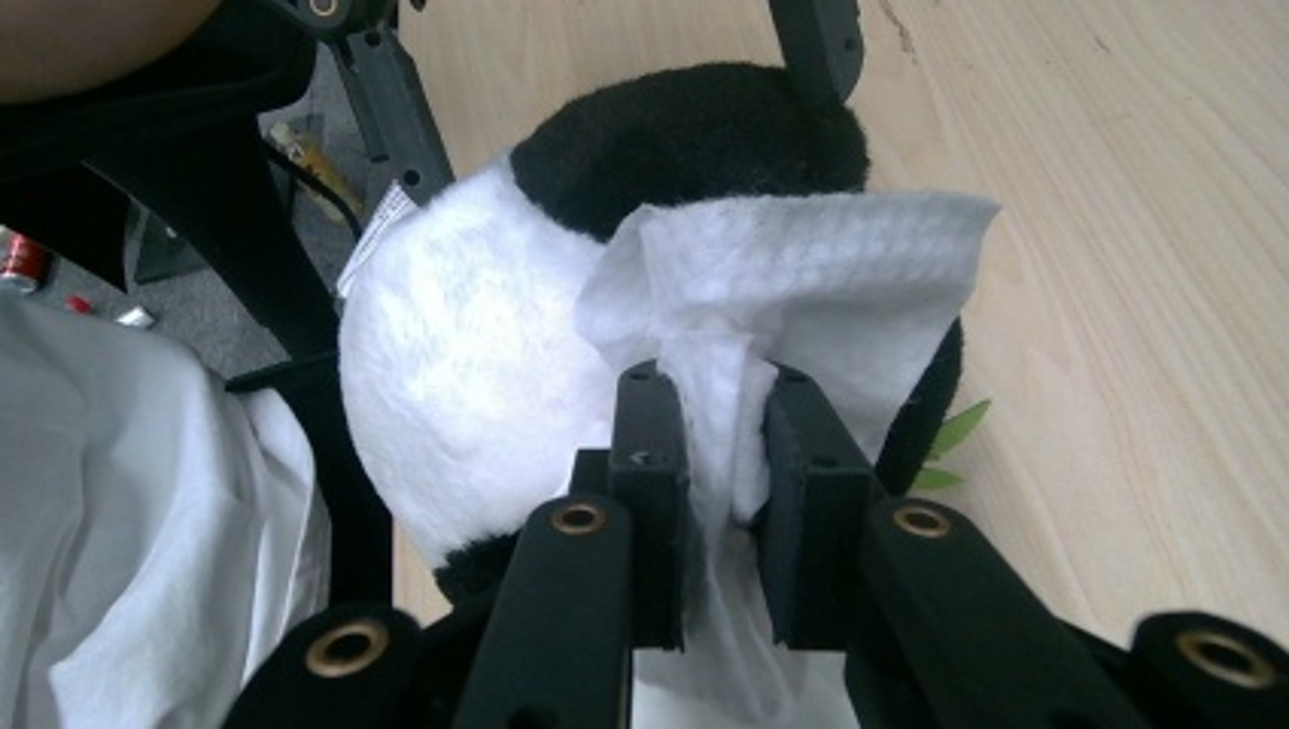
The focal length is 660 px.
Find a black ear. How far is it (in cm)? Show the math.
Position in the image: (703, 132)
Endpoints: (518, 177), (849, 113)
Span in pixels = sqrt((849 - 518)^2 + (177 - 113)^2) = 337 px
Actual span: about 7.5 cm
Distance from the camera = focal length * actual span / span in pixels = 660 * 7.5 / 337 = 14.7 cm
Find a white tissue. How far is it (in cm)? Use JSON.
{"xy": [822, 280], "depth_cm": 9.8}
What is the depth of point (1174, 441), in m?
0.222
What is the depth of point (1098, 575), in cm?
20.8
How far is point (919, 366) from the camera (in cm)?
12.0
